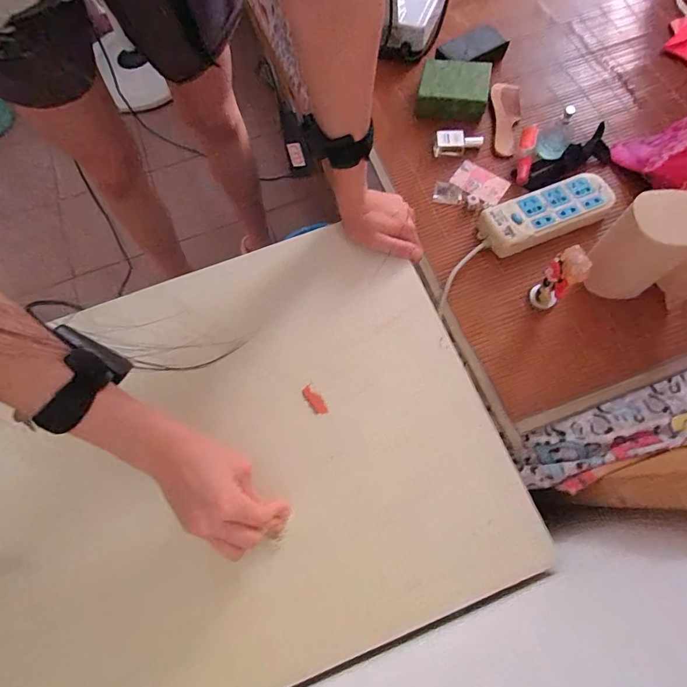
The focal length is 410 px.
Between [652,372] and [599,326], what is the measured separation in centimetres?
9.0

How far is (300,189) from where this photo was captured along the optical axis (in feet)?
3.510

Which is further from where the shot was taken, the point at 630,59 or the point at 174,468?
the point at 630,59

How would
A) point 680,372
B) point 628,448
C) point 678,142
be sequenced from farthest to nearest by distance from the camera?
point 678,142, point 680,372, point 628,448

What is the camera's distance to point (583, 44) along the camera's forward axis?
797 mm

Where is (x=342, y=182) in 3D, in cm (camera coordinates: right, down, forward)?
(-0.2, -20.4, 52.0)

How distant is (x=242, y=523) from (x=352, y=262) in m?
0.342

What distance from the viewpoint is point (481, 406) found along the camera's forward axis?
1.543 feet

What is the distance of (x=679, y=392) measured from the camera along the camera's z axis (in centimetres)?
53.8

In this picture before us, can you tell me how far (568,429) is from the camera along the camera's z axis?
533 millimetres

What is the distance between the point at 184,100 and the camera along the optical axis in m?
0.940

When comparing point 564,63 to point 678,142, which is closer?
point 678,142

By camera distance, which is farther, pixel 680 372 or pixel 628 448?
pixel 680 372

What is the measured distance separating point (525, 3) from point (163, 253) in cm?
95.8

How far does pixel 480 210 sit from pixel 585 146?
0.231m

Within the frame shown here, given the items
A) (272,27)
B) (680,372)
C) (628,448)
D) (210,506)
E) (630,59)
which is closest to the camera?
(210,506)

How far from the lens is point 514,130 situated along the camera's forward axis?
728 mm

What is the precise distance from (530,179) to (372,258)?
34.4 centimetres

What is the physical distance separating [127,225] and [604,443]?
3.197ft

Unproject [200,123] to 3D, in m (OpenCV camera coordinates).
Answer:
(-0.336, -0.519, 0.971)

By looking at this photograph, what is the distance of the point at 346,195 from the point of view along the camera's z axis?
0.524 m

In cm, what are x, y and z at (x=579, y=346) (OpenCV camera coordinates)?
(34.1, 0.5, 59.6)

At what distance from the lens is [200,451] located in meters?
0.366
